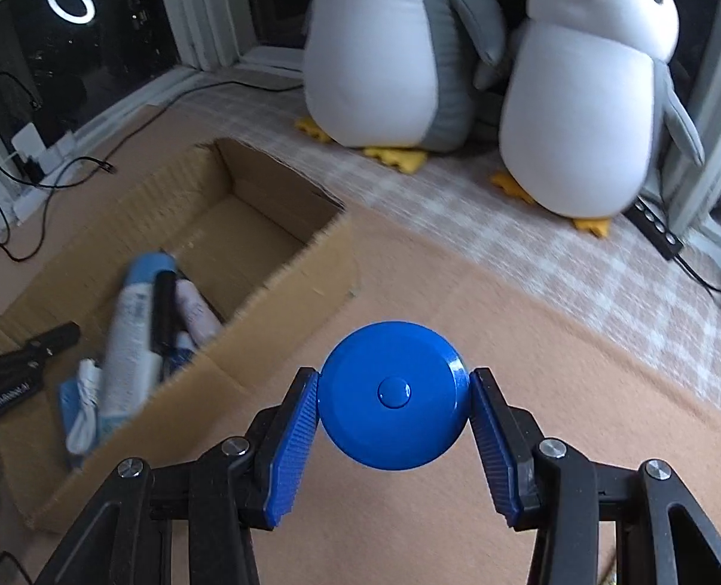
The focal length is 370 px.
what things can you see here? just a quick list blue disc, gripper, open box with items, two plush penguins, cables
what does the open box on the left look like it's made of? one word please cardboard
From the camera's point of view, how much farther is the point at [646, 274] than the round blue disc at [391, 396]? 11.2 cm
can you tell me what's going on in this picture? a black gripper with blue pads is holding a round blue object above a brown surface, with an open box of items and two plush penguins nearby.
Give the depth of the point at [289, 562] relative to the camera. 14.9 cm
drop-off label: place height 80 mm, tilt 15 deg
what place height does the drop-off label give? the place height is 80 mm.
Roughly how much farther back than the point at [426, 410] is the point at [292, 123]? 27.5 cm
